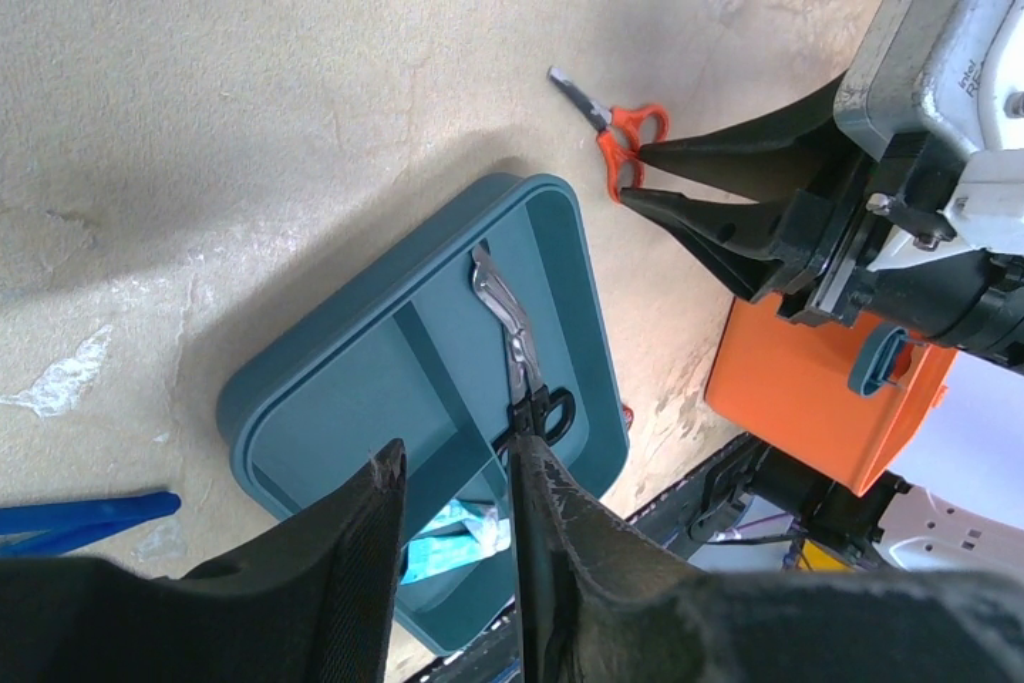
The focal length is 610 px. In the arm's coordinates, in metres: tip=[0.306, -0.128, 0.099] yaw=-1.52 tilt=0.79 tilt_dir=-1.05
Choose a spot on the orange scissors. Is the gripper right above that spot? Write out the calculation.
Orange scissors: at (619, 120)
Going straight down, the gripper lands at: (338, 353)
Offset right in the picture ≈ 0.162 m
Offset up in the picture ≈ 0.051 m
Picture right, in the arm's axes = (cos(yaw), sin(yaw)) = (cos(-1.52), sin(-1.52)) = (0.051, -0.999)
Picture up, in the arm's axes = (-sin(yaw), cos(yaw)) = (0.999, 0.051)
Move = offset right × picture right + offset up × picture up = 0.162 × (0.051, -0.999) + 0.051 × (0.999, 0.051) = (0.059, -0.159) m
Goal = tip + move = (0.306, -0.128) + (0.059, -0.159) = (0.365, -0.287) m
Length of the move = √(0.059² + (-0.159)²) = 0.170 m
Lined up (within 0.02 m)? 0.170 ≥ 0.02, so no
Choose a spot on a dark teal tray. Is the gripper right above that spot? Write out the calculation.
Dark teal tray: at (384, 370)
Going straight down, the gripper lands at: (338, 353)
Offset right in the picture ≈ 0.031 m
Offset up in the picture ≈ -0.032 m
Picture right, in the arm's axes = (cos(yaw), sin(yaw)) = (cos(-1.52), sin(-1.52)) = (0.051, -0.999)
Picture up, in the arm's axes = (-sin(yaw), cos(yaw)) = (0.999, 0.051)
Move = offset right × picture right + offset up × picture up = 0.031 × (0.051, -0.999) + (-0.032) × (0.999, 0.051) = (-0.030, -0.033) m
Goal = tip + move = (0.306, -0.128) + (-0.030, -0.033) = (0.276, -0.161) m
Length of the move = √((-0.030)² + (-0.033)²) = 0.045 m
Lined up (within 0.02 m)? 0.045 ≥ 0.02, so no
